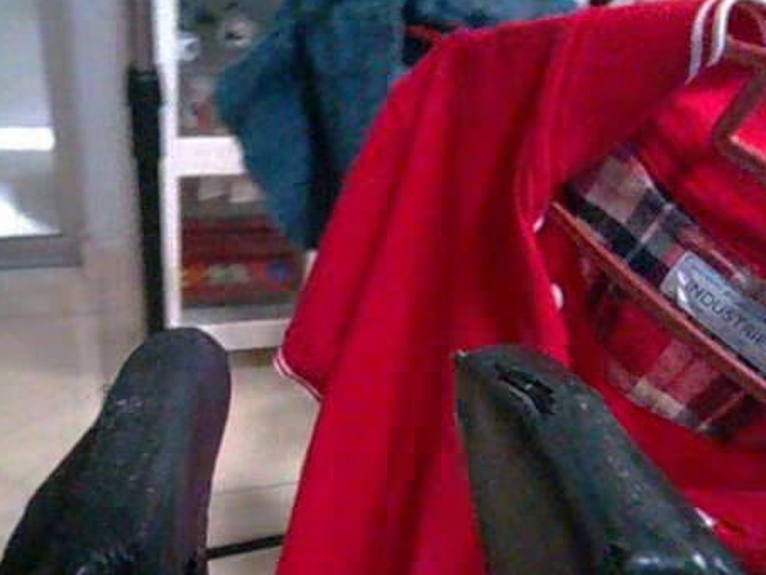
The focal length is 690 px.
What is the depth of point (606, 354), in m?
0.307
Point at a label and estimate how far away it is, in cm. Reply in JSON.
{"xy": [694, 284], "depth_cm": 26.6}
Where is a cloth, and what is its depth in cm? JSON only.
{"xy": [442, 259], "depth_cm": 33.6}
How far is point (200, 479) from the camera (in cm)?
7.8
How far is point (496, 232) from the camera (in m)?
0.304
